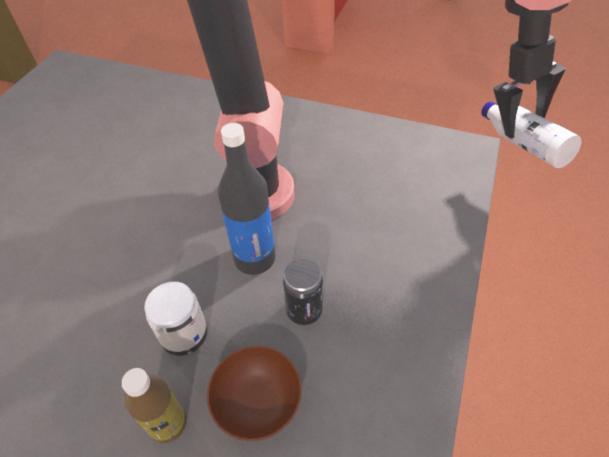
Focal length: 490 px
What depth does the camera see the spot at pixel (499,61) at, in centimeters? About 229.1 cm
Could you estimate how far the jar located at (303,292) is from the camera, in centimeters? About 72.2 cm
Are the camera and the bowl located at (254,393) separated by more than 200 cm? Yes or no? No
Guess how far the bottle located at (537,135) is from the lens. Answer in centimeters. About 76.6 cm
